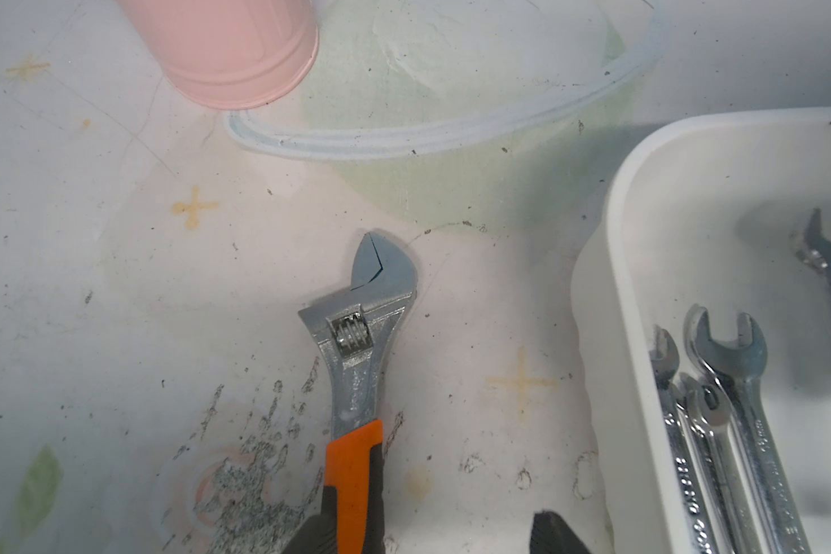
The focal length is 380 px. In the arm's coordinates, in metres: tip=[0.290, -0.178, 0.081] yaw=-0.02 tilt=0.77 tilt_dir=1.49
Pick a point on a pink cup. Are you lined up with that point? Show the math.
Pink cup: pixel (216, 3)
Going straight down, the gripper lands at: (421, 480)
Offset right in the picture ~ -0.093 m
Offset up in the picture ~ 0.187 m
Picture right, in the arm's axes = (cos(yaw), sin(yaw)) = (cos(-0.02), sin(-0.02)) = (1.000, -0.020)
Picture up, in the arm's axes = (-sin(yaw), cos(yaw)) = (0.020, 1.000)
Move = offset right * picture right + offset up * picture up = -0.093 * (1.000, -0.020) + 0.187 * (0.020, 1.000) = (-0.089, 0.189) m
Target = tip + move = (0.290, -0.178) + (-0.089, 0.189) = (0.201, 0.011) m
Distance to move = sqrt((-0.089)**2 + 0.189**2) = 0.209 m
Lined up (within 0.02 m)? 0.209 >= 0.02, so no
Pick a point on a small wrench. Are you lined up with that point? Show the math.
Small wrench: pixel (731, 365)
Going straight down, the gripper lands at: (421, 480)
Offset right in the picture ~ 0.148 m
Offset up in the picture ~ 0.047 m
Picture right, in the arm's axes = (cos(yaw), sin(yaw)) = (cos(-0.02), sin(-0.02)) = (1.000, -0.020)
Picture up, in the arm's axes = (-sin(yaw), cos(yaw)) = (0.020, 1.000)
Move = offset right * picture right + offset up * picture up = 0.148 * (1.000, -0.020) + 0.047 * (0.020, 1.000) = (0.149, 0.044) m
Target = tip + move = (0.290, -0.178) + (0.149, 0.044) = (0.439, -0.134) m
Distance to move = sqrt(0.149**2 + 0.044**2) = 0.155 m
Lined up (within 0.02 m)? 0.155 >= 0.02, so no
